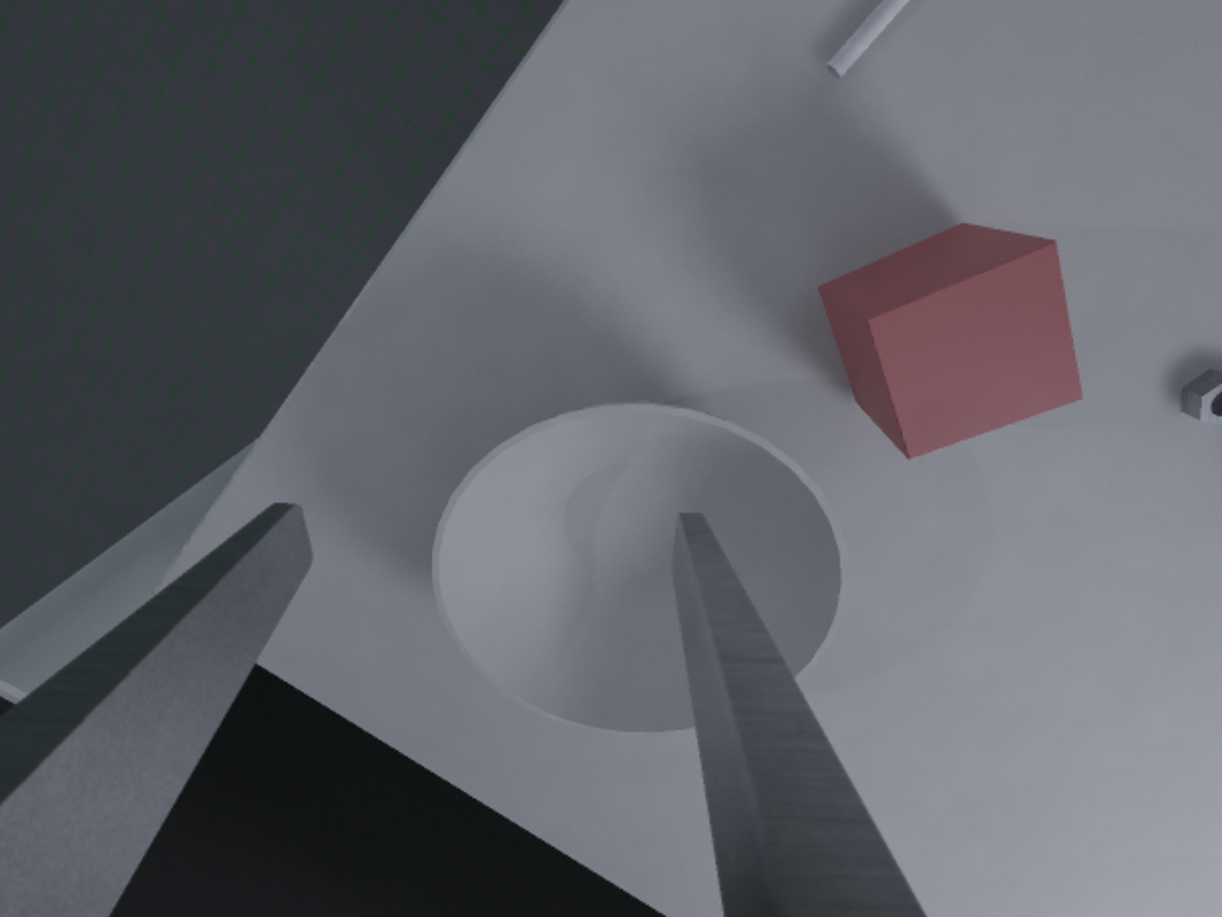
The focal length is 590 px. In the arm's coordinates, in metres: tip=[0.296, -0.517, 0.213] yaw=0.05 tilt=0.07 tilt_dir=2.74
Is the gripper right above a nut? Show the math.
Nut: at (1202, 397)
Where the gripper would land: (568, 328)
Error right in the picture ≈ 0.258 m
Error up in the picture ≈ -0.016 m
Picture right, in the arm's axes = (cos(yaw), sin(yaw)) = (cos(0.05), sin(0.05)) = (0.999, 0.050)
Picture up, in the arm's axes = (-sin(yaw), cos(yaw)) = (-0.050, 0.999)
Move = error right × picture right + error up × picture up = 0.258 × (0.999, 0.050) + (-0.016) × (-0.050, 0.999) = (0.259, -0.003) m
Goal = tip + move = (0.296, -0.517) + (0.259, -0.003) = (0.555, -0.520) m
Length of the move = √(0.259² + (-0.003)²) = 0.259 m
Lined up (within 0.02 m)? 0.259 ≥ 0.02, so no
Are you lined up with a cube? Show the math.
Cube: at (955, 336)
Where the gripper would land: (568, 328)
Error right in the picture ≈ 0.131 m
Error up in the picture ≈ 0.016 m
Picture right, in the arm's axes = (cos(yaw), sin(yaw)) = (cos(0.05), sin(0.05)) = (0.999, 0.050)
Picture up, in the arm's axes = (-sin(yaw), cos(yaw)) = (-0.050, 0.999)
Move = error right × picture right + error up × picture up = 0.131 × (0.999, 0.050) + 0.016 × (-0.050, 0.999) = (0.130, 0.023) m
Goal = tip + move = (0.296, -0.517) + (0.130, 0.023) = (0.426, -0.494) m
Length of the move = √(0.130² + 0.023²) = 0.132 m
Lined up (within 0.02 m)? 0.132 ≥ 0.02, so no
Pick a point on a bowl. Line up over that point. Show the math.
Bowl: at (599, 558)
Where the gripper would land: (568, 328)
Error right in the picture ≈ 0.017 m
Error up in the picture ≈ -0.119 m
Picture right, in the arm's axes = (cos(yaw), sin(yaw)) = (cos(0.05), sin(0.05)) = (0.999, 0.050)
Picture up, in the arm's axes = (-sin(yaw), cos(yaw)) = (-0.050, 0.999)
Move = error right × picture right + error up × picture up = 0.017 × (0.999, 0.050) + (-0.119) × (-0.050, 0.999) = (0.023, -0.118) m
Goal = tip + move = (0.296, -0.517) + (0.023, -0.118) = (0.319, -0.635) m
Length of the move = √(0.023² + (-0.118)²) = 0.120 m
Lined up before the move (within 0.02 m)? 0.120 ≥ 0.02, so no
